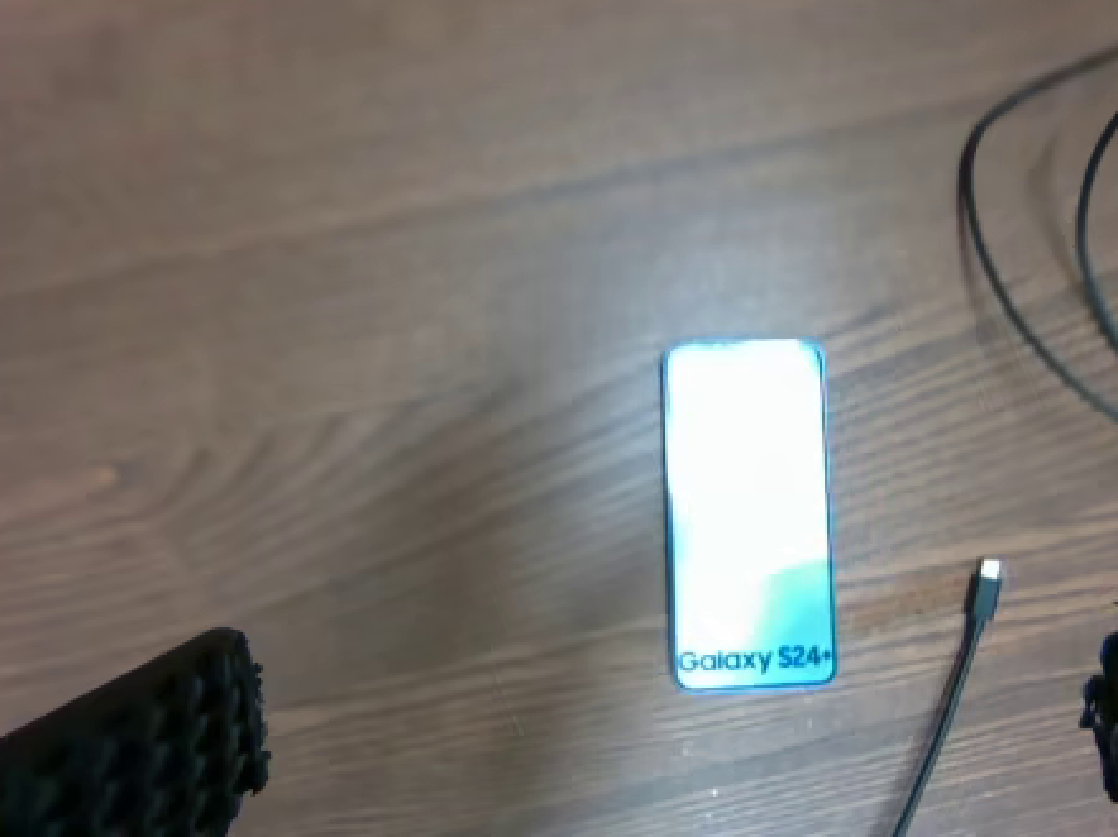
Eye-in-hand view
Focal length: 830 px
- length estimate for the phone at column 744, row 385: 0.159 m.
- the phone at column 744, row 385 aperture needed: 0.075 m.
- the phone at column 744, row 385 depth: 0.386 m.
